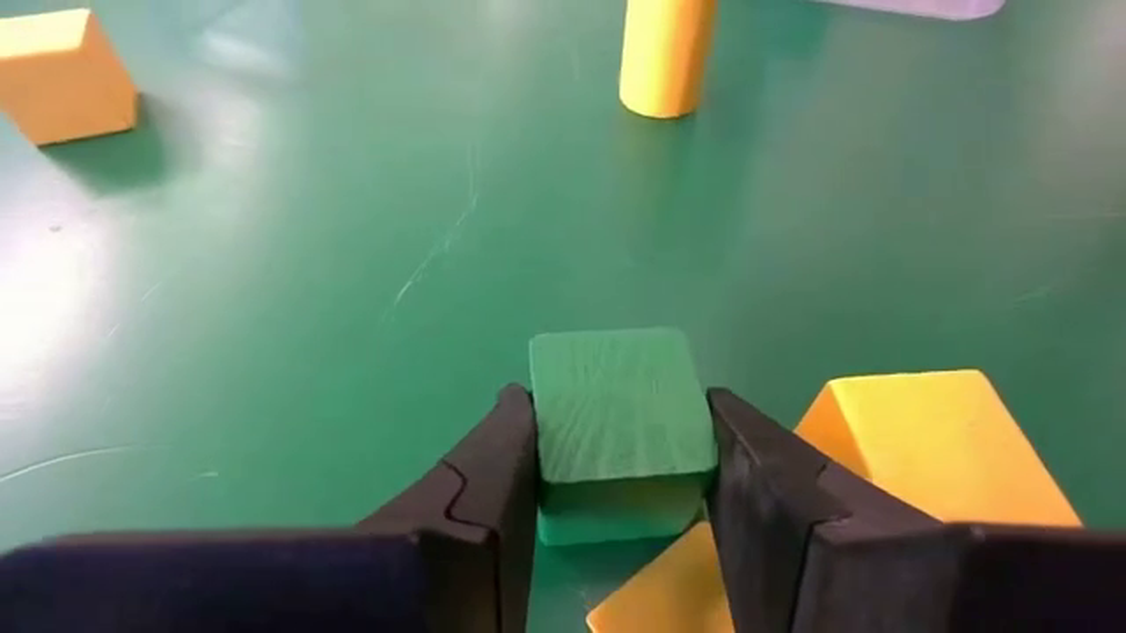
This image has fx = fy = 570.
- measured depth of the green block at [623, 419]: 8.9 cm
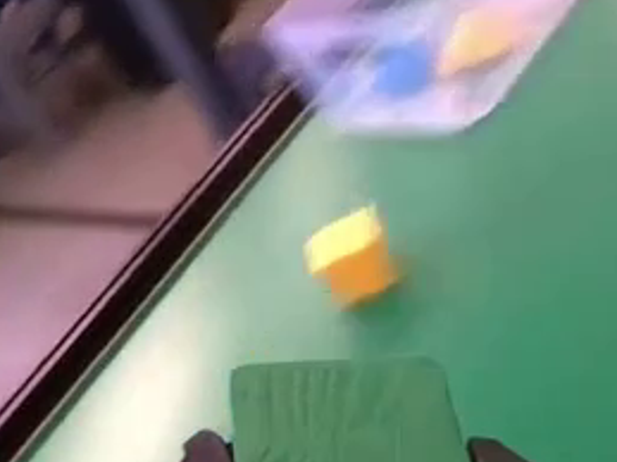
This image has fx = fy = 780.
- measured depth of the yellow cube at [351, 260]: 38.0 cm
